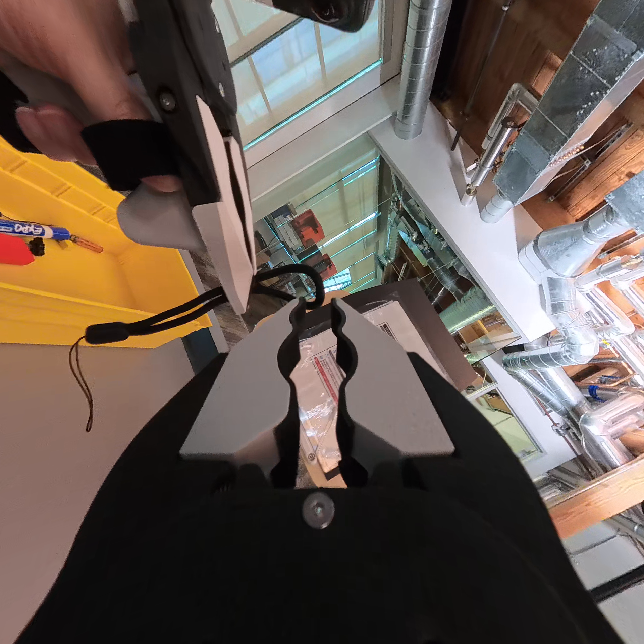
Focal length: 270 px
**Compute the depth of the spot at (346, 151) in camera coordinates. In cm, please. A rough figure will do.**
Seen from the camera, the spot at (346, 151) lies at a depth of 342 centimeters.

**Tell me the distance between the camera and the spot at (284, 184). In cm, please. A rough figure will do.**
Relative to the camera, the spot at (284, 184) sits at a depth of 347 centimeters.

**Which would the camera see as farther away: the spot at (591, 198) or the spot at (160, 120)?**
Measured from the camera, the farther of the spot at (591, 198) and the spot at (160, 120) is the spot at (591, 198).

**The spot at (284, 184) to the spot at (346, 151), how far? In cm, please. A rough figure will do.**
The spot at (284, 184) and the spot at (346, 151) are 88 centimeters apart.

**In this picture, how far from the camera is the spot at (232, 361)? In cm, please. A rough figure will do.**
The spot at (232, 361) sits 9 centimeters from the camera.

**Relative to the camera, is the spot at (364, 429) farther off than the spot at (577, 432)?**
No.

